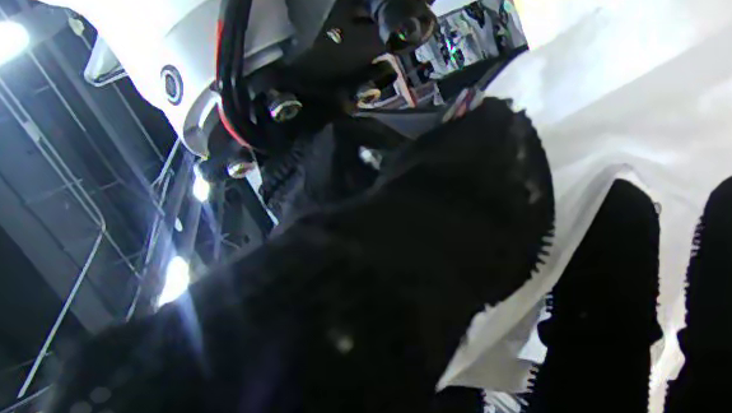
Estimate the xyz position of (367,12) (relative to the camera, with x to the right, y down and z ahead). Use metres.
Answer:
(0.002, -0.059, 0.228)

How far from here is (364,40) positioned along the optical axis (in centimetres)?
23.6

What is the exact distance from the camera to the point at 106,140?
503.8cm

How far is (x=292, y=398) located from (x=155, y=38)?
0.719 ft

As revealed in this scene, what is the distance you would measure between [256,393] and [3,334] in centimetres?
478.5

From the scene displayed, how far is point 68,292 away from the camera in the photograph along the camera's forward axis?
477.3cm

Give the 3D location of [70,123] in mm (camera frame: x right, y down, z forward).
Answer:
(-1783, -491, 4937)

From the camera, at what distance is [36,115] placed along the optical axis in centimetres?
481.3

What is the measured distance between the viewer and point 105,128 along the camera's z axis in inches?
196.97

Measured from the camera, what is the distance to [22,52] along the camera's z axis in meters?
4.81

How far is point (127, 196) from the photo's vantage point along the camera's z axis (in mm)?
5106

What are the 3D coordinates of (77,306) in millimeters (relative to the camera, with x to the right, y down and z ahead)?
(-1752, 649, 4789)

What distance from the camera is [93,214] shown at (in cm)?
497.1

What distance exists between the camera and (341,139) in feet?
0.73
